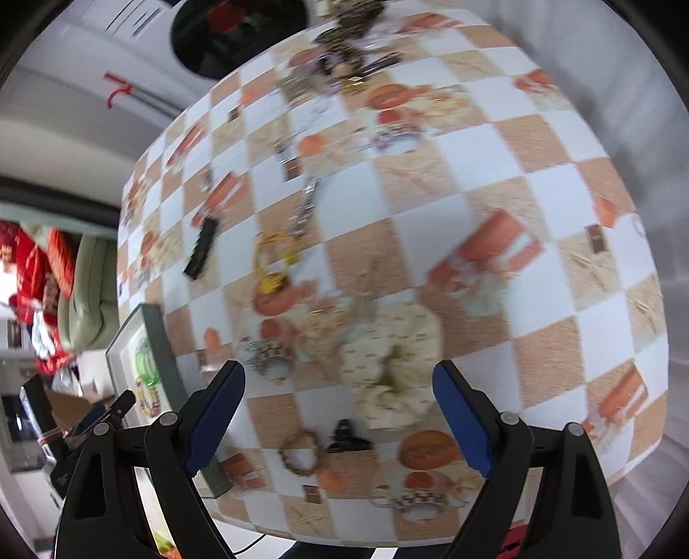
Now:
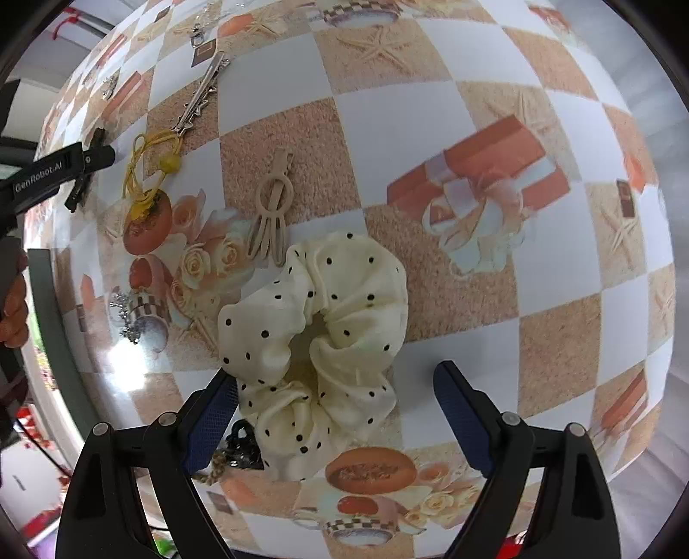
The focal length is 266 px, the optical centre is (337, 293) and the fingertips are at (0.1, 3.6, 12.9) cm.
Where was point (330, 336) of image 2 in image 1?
[401, 358]
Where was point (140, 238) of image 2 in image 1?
[270, 305]
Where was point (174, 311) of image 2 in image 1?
[299, 352]
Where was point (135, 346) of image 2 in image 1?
[263, 377]
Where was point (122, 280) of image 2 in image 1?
[252, 332]
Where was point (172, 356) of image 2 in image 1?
[295, 382]
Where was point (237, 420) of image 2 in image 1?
[340, 419]
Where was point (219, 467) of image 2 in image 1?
[321, 458]
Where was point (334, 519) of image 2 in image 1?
[401, 494]
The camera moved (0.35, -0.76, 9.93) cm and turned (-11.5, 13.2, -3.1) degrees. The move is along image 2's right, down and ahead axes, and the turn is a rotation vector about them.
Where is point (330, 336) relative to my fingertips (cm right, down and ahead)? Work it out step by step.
In image 1: (401, 358)
Lens distortion: too large to triangulate
Estimated depth ≈ 10.3 cm
Right of the camera = (x − centre x) × depth ÷ focal length = (330 − 337) × 10.3 ÷ 266 = -0.3 cm
Down from the camera = (y − centre y) × depth ÷ focal length = (336 − 293) × 10.3 ÷ 266 = 1.7 cm
From the fingertips = (right, down, depth) − fingertips = (-0.3, 1.7, 10.3) − (0.1, 3.6, 12.9) = (-0.4, -1.9, -2.6) cm
Is that point where the fingertips would close? no
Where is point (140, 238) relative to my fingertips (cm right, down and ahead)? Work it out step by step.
In image 1: (270, 305)
Lens distortion: too large to triangulate
Estimated depth ≈ 13.5 cm
Right of the camera ≈ -12.8 cm
Down from the camera ≈ -3.6 cm
From the fingertips = (right, down, depth) − fingertips = (-12.8, -3.6, 13.5) − (0.1, 3.6, 12.9) = (-12.9, -7.2, 0.6) cm
Is that point where the fingertips would close? no
